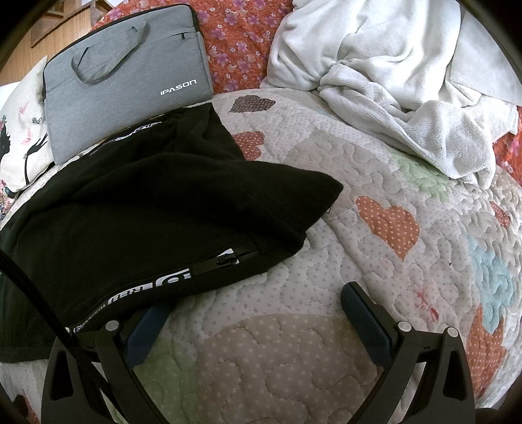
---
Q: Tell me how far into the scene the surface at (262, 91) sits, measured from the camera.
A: The camera sees the surface at (262, 91) at a depth of 32.2 cm.
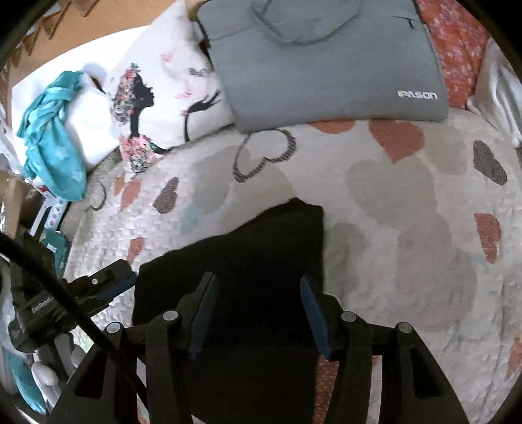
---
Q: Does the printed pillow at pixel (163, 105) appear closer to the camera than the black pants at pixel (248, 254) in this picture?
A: Nope
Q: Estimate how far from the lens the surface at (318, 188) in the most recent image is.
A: The surface at (318, 188) in the most recent image has a depth from the camera of 22.5 cm.
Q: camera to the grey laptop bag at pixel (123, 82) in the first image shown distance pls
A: The distance from the camera to the grey laptop bag at pixel (123, 82) in the first image shown comes out to 24.8 cm.
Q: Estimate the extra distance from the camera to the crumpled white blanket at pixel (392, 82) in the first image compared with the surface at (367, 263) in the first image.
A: Relative to the camera, the crumpled white blanket at pixel (392, 82) in the first image is deeper than the surface at (367, 263) in the first image by 7.6 cm.
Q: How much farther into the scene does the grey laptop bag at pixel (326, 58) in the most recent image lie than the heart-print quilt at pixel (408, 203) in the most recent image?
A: Behind the heart-print quilt at pixel (408, 203) in the most recent image, at a greater camera distance, sits the grey laptop bag at pixel (326, 58) in the most recent image, by 3.4 cm.
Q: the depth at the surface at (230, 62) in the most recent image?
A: The surface at (230, 62) in the most recent image appears at a camera distance of 25.0 cm.
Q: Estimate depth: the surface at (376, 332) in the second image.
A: The surface at (376, 332) in the second image appears at a camera distance of 7.1 cm.
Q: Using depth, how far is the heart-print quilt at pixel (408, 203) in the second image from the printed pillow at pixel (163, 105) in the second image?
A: As the crow flies, the heart-print quilt at pixel (408, 203) in the second image to the printed pillow at pixel (163, 105) in the second image is 43.4 cm.
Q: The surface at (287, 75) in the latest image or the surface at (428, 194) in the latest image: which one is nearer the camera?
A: Depth-wise, of the surface at (287, 75) in the latest image and the surface at (428, 194) in the latest image, the nearer is the surface at (428, 194) in the latest image.
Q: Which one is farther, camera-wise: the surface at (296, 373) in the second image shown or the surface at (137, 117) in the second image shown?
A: Comparing the surface at (137, 117) in the second image shown and the surface at (296, 373) in the second image shown, the more distant object is the surface at (137, 117) in the second image shown.
